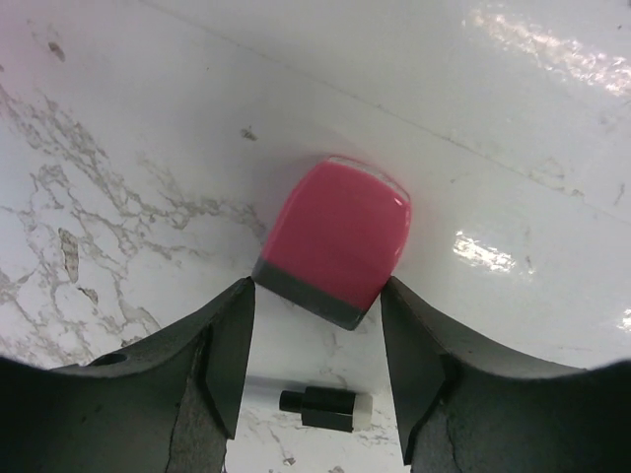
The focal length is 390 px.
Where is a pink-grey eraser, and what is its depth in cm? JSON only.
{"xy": [340, 237], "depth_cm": 12.8}
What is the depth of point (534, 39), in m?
0.115
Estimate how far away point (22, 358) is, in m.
0.208
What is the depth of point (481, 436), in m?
0.060
